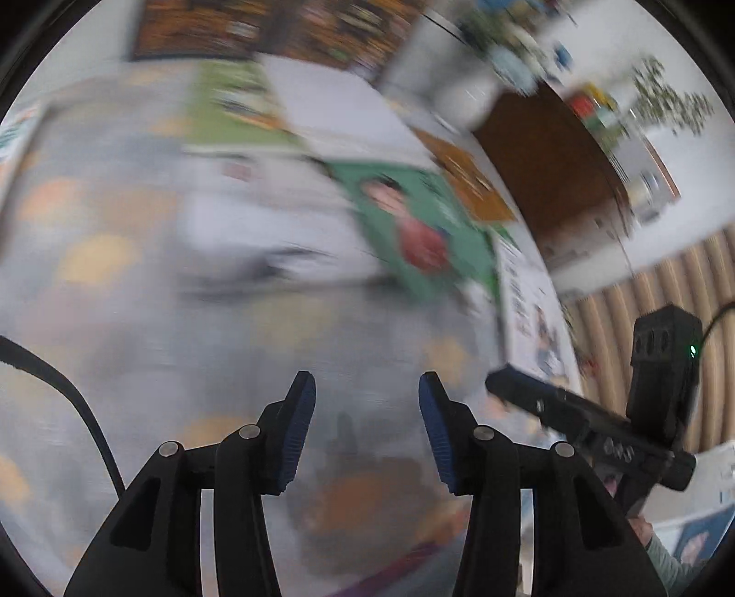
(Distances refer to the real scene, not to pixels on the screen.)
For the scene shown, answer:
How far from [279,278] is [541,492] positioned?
0.585 ft

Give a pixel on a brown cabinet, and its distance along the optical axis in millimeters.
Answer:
(551, 169), 433 millimeters

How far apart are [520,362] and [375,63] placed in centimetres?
48.4

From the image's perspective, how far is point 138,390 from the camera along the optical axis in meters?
0.118

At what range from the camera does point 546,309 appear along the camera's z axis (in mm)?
386

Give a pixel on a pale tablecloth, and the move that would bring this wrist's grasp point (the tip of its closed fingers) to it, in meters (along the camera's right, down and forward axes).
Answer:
[137,285], offset (-0.143, -0.047, 0.004)

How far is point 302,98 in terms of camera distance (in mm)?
240

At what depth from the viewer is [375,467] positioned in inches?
6.94

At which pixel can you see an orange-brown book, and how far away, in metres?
(473,183), 0.381 metres

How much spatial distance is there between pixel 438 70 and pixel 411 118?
171 mm

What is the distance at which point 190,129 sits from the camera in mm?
185

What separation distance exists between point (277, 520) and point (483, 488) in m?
0.144

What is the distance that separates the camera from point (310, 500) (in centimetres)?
14.6

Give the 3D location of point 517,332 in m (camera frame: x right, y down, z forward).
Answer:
(0.185, 0.034, 0.307)

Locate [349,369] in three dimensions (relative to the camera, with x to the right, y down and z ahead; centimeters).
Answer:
(-1.1, 4.5, 19.2)

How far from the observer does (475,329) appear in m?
0.274

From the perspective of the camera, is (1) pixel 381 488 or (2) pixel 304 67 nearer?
(1) pixel 381 488

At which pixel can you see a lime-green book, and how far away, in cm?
[229,109], 19.9 cm

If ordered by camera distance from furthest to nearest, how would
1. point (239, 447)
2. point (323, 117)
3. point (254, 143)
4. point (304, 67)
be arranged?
point (304, 67), point (323, 117), point (254, 143), point (239, 447)

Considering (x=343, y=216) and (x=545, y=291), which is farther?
(x=545, y=291)

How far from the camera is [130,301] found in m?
0.129
